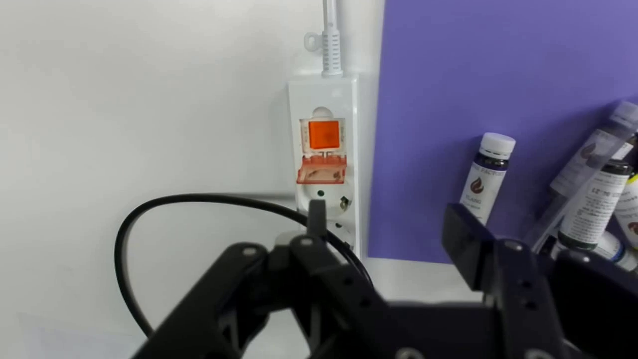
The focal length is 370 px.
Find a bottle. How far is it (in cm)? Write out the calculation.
Location: (490, 163)
Endpoints: (470, 170), (502, 182)
Size in the image = sqrt((502 - 470)^2 + (182 - 170)^2) = 34 px
Physical size ≈ 2.4 cm
Distance = focal length * physical size / size in the image = 370 * 2.4 / 34 = 26.1 cm
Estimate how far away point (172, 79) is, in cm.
29.7
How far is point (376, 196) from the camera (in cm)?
31.1
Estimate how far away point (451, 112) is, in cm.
27.6
